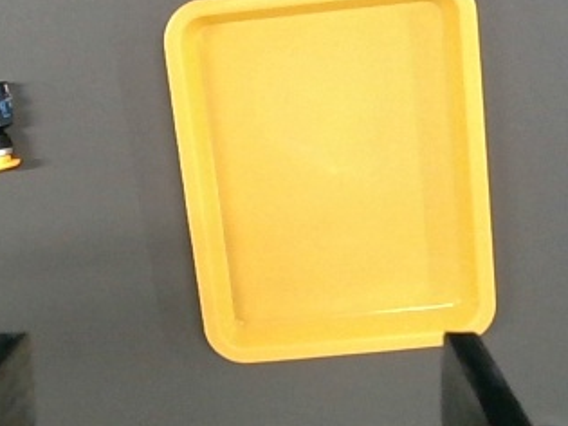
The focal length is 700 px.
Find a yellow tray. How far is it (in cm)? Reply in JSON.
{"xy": [327, 100], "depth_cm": 62.7}
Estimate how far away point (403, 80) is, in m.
0.622
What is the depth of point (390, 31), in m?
0.615
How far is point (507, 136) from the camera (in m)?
0.628
